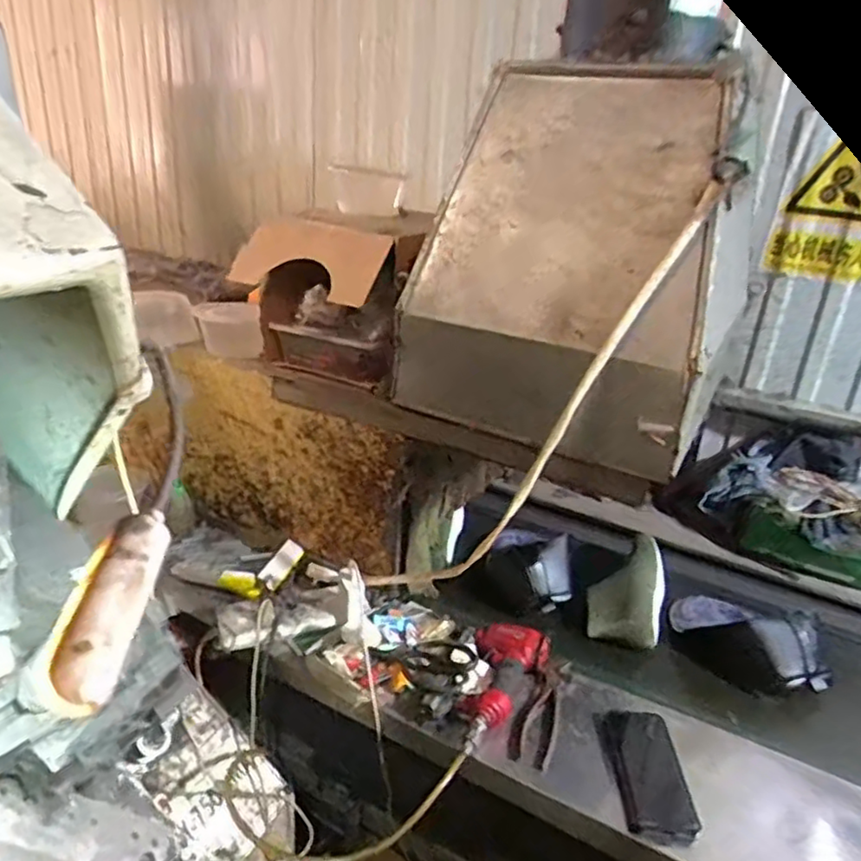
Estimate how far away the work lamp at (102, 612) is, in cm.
24.1
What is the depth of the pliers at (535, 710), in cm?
95.6
